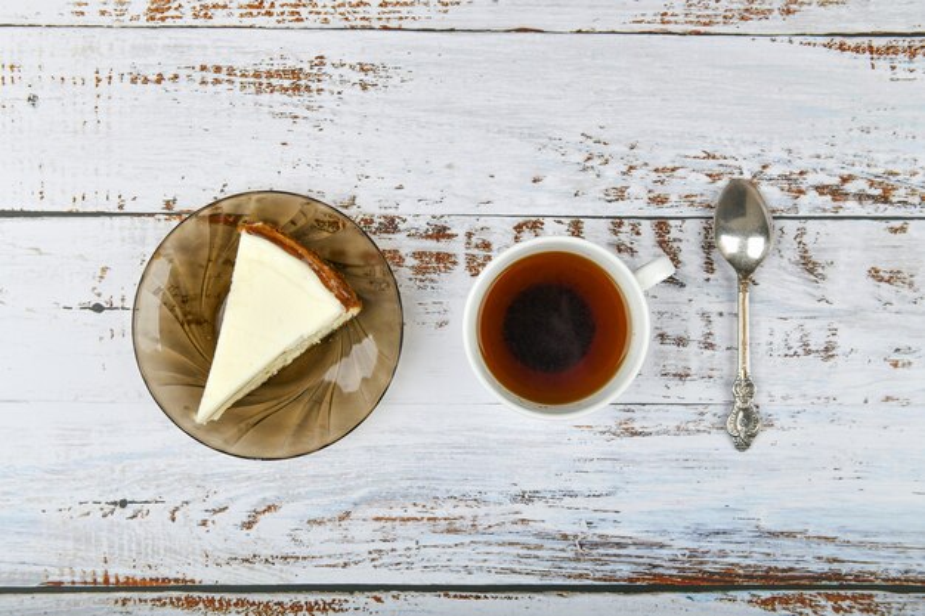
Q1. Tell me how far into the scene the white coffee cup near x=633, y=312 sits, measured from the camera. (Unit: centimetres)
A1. 64.5

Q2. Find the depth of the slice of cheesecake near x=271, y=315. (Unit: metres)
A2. 0.645

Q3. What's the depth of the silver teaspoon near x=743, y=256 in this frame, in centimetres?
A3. 68.3

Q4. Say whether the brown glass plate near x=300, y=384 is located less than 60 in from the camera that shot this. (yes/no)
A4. Yes

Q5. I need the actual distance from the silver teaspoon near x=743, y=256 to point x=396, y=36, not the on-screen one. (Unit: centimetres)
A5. 22.5

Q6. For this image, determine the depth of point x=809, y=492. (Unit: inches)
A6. 27.6

